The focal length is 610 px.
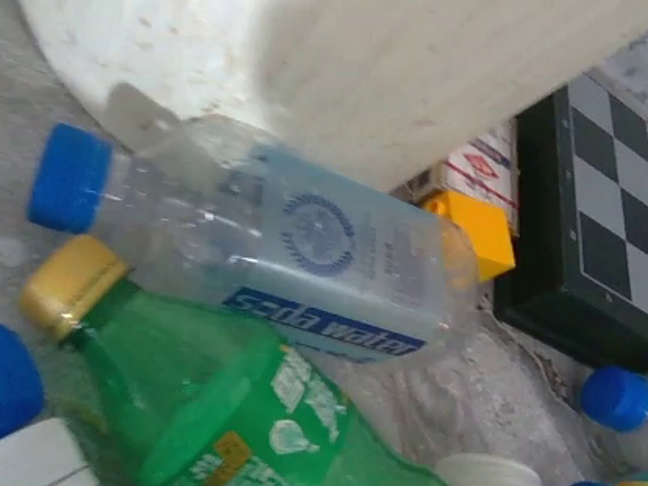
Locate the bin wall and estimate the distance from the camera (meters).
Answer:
(408, 25), 0.165 meters

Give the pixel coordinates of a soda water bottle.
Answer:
(253,235)

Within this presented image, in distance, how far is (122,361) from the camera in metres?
0.16

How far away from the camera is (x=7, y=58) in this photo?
227 mm

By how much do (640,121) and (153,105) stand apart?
1.144 feet

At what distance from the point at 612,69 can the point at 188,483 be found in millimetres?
555

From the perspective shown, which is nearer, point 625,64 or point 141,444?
point 141,444

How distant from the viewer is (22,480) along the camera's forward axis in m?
0.13

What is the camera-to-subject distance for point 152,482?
15.5 cm

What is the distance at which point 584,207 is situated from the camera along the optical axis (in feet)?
1.11

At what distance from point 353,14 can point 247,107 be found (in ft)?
0.17

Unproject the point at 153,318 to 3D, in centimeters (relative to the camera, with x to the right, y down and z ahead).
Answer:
(-4.8, 2.1, 17.0)

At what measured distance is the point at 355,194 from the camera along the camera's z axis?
219 millimetres

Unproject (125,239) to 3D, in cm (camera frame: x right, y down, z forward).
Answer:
(-5.9, -0.1, 17.9)

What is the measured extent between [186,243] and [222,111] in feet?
0.16

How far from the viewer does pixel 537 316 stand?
0.32 m

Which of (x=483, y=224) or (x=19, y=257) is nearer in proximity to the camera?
(x=19, y=257)

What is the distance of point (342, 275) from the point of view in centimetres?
19.9

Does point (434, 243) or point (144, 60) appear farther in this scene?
point (434, 243)
